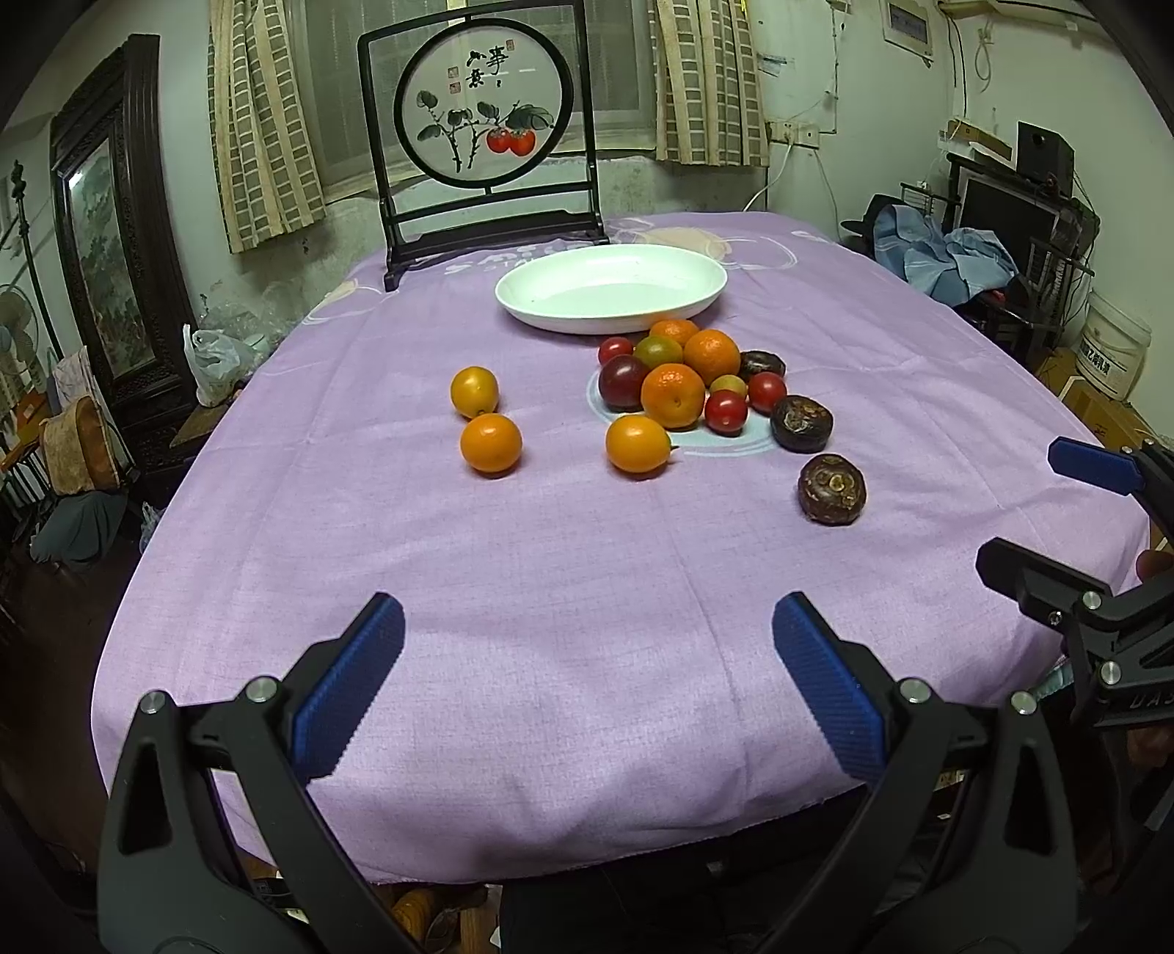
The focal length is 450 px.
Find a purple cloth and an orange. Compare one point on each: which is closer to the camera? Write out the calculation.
Purple cloth: at (588, 693), depth ≈ 16.4 cm
Orange: at (670, 392), depth ≈ 28.9 cm
Compare the depths: 16.4 < 28.9
Closer to the camera: purple cloth
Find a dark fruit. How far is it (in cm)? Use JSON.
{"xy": [833, 494], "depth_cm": 22.6}
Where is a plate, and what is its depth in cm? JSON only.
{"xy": [601, 289], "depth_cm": 50.9}
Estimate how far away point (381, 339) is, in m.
0.455
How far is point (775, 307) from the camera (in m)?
0.463
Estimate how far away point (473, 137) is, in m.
0.556
